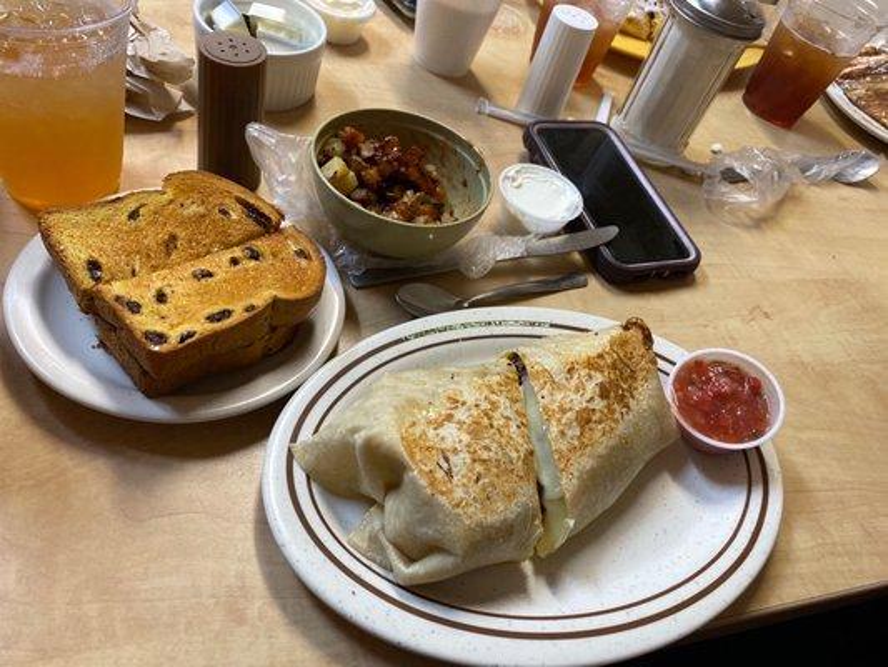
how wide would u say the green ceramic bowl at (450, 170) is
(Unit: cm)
12.7 centimetres
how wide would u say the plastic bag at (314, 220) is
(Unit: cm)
8.9 centimetres
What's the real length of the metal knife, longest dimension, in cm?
20.3 centimetres
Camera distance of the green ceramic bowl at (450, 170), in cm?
85.0 centimetres
